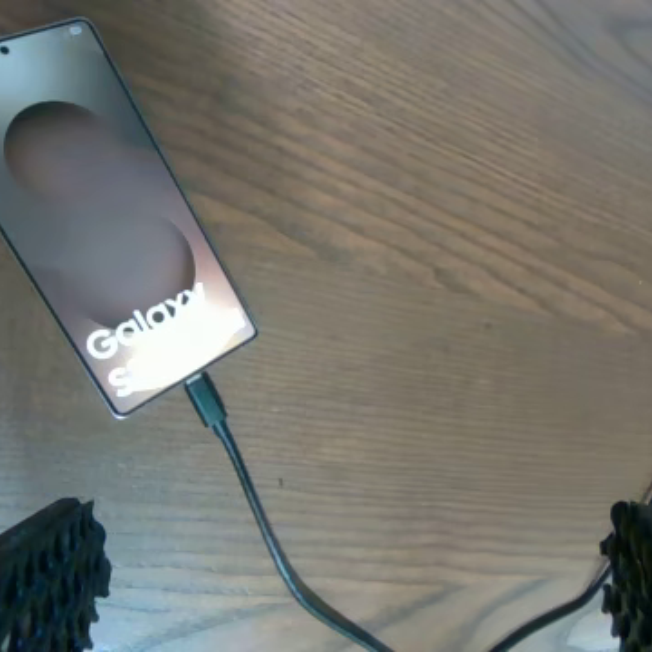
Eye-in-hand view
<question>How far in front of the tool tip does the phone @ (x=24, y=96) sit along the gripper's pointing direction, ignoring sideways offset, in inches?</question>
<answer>7.5</answer>
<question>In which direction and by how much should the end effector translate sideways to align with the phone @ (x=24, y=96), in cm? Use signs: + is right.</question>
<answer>-14.4</answer>
